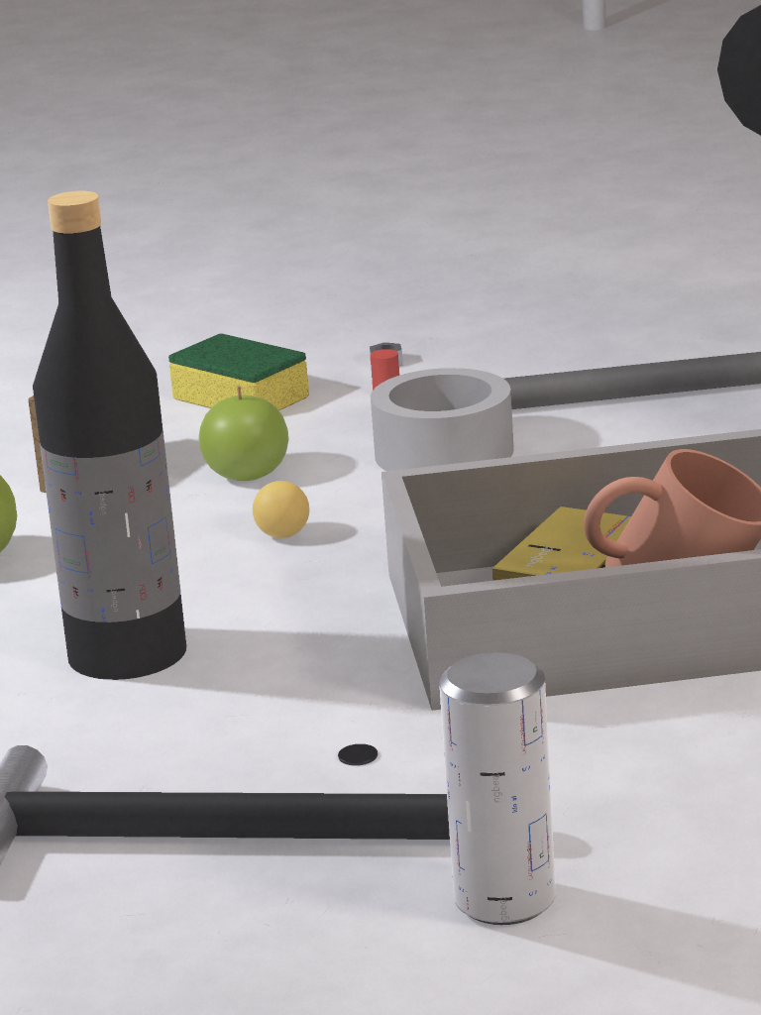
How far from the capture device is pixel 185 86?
9.978ft

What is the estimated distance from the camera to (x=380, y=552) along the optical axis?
1.78 meters

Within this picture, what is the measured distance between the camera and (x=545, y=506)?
1729mm

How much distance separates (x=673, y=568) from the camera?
60.93 inches

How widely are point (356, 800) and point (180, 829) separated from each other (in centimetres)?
9.9

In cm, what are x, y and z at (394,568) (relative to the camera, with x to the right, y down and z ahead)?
(0.9, 4.0, 169.8)

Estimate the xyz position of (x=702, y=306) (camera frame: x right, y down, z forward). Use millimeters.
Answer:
(272, -169, 2202)

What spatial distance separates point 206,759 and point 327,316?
78.6 cm

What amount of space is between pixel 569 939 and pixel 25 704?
0.44 m

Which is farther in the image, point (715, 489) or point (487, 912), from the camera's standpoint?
point (715, 489)

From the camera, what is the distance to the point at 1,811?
1.44m

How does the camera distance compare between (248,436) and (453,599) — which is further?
(248,436)

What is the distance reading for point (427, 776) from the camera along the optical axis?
58.65 inches

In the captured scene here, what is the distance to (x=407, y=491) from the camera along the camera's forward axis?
1.71 metres

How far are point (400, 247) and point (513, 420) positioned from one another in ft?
1.52

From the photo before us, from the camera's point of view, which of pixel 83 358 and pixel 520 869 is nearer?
pixel 520 869

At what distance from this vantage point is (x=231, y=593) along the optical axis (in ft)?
5.70
